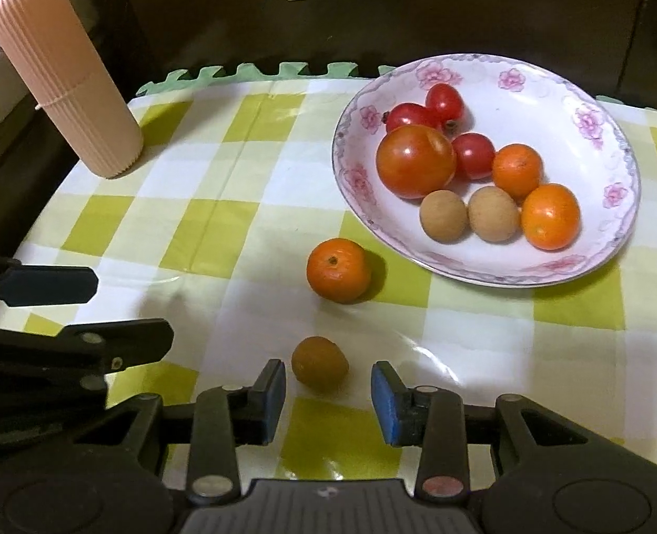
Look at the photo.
How far away does the point at <428, 37> sit from the point where this was shot?
[a] 429 millimetres
[b] 171 millimetres
[c] 271 millimetres

[c] 271 millimetres

Can you tell me whether the point at <279, 468> or the point at <438, 10> is closer to the camera?
[a] the point at <438, 10>
[b] the point at <279, 468>

[b] the point at <279, 468>

Camera-wise, the point at <114, 58> or the point at <635, 198>, which is closer?
[a] the point at <114, 58>
[b] the point at <635, 198>

[b] the point at <635, 198>

What's the camera's distance to the point at <431, 169>?
[a] 96 millimetres
[b] 195 millimetres

[b] 195 millimetres

how far away is the point at <591, 313> from the camera in this shot
[a] 175 millimetres
[b] 80 millimetres

[a] 175 millimetres

